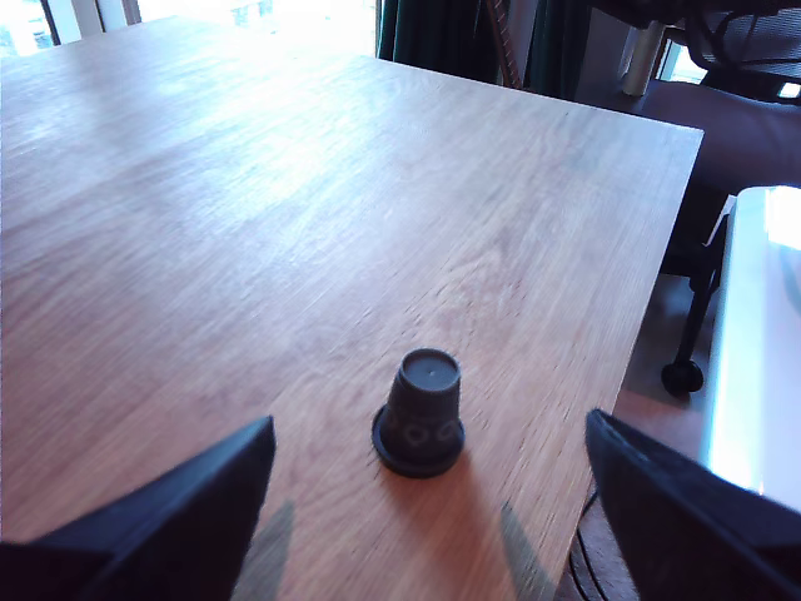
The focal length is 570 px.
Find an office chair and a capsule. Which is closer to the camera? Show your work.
Office chair: pixel (726, 113), depth ≈ 107.0 cm
Capsule: pixel (421, 411), depth ≈ 19.9 cm
Depths: 19.9 < 107.0
Closer: capsule
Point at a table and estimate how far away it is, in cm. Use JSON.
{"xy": [189, 189], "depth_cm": 37.1}
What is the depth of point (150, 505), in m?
0.09
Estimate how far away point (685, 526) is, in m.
0.09
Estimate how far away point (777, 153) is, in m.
0.99
